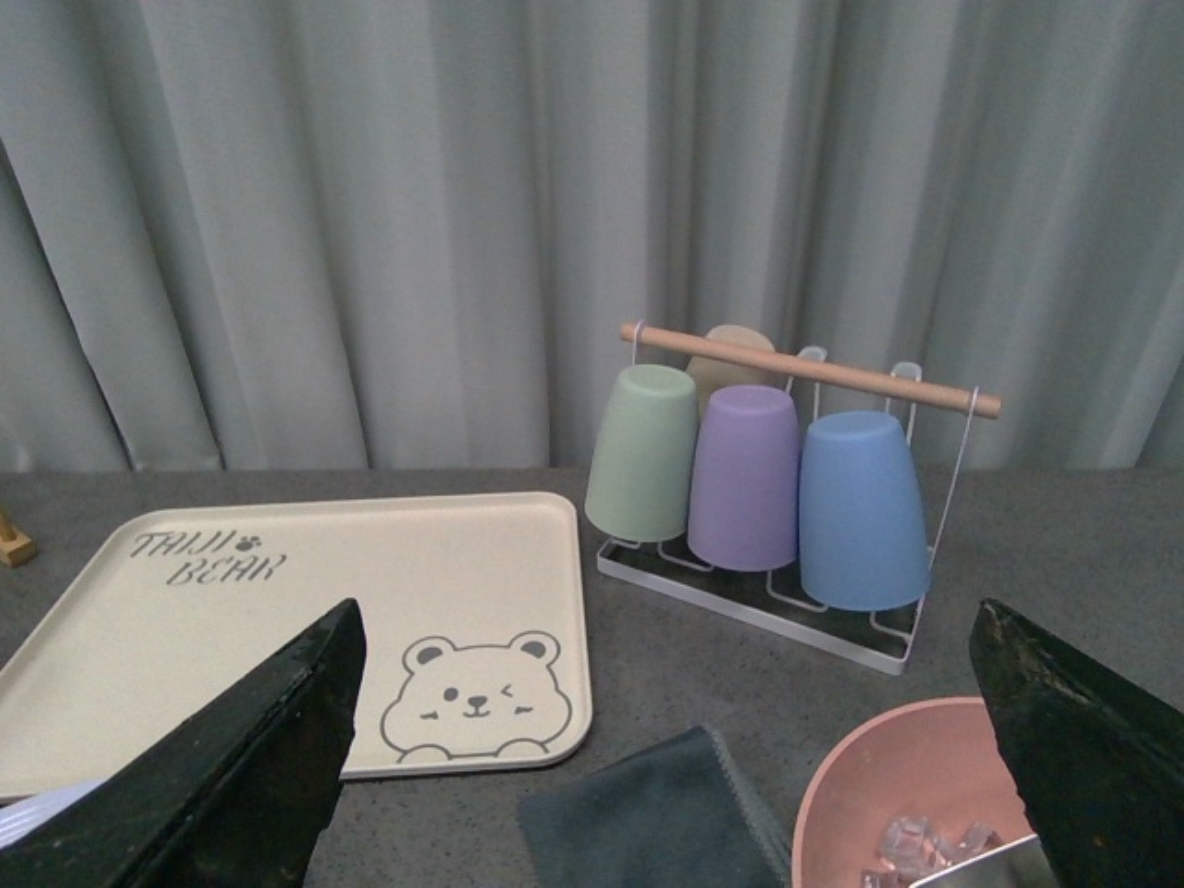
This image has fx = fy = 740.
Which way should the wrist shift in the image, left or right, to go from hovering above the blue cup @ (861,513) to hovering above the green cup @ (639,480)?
left
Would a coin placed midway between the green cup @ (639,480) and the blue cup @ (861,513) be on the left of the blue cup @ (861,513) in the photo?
yes
